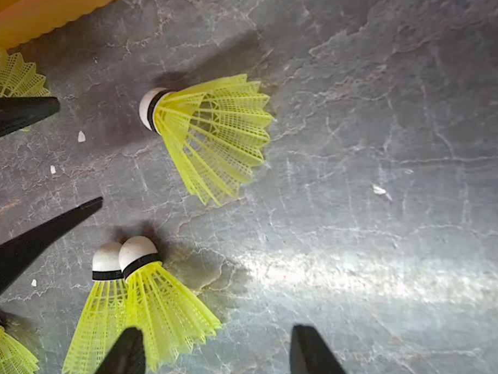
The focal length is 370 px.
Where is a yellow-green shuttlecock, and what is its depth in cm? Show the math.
Pixel: (209, 120)
Edge pixels: (171, 158), (266, 94)
Size in pixels = sqrt((266 - 171)**2 + (158 - 94)**2) = 115 px
Actual size ~ 6.7 cm
Distance = focal length * actual size / size in pixels = 370 * 6.7 / 115 = 21.6 cm
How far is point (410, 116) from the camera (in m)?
0.173
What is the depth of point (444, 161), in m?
0.168
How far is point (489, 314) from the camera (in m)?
0.167
